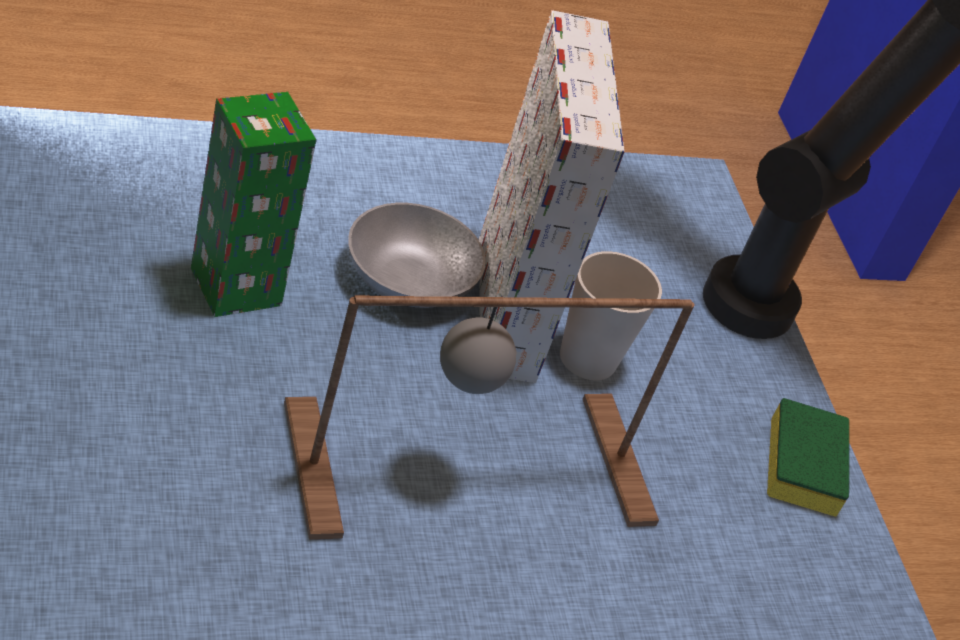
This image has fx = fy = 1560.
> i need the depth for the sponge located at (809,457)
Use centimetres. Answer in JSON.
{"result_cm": 154}
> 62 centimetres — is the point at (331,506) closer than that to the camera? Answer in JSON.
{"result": false}
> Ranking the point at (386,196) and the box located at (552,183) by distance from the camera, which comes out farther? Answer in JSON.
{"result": "point at (386,196)"}
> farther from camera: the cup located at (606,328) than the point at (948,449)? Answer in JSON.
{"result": false}
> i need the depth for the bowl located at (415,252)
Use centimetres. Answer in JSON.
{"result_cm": 166}
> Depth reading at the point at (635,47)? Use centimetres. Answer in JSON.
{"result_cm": 355}
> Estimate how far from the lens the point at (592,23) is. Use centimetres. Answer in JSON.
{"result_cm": 150}
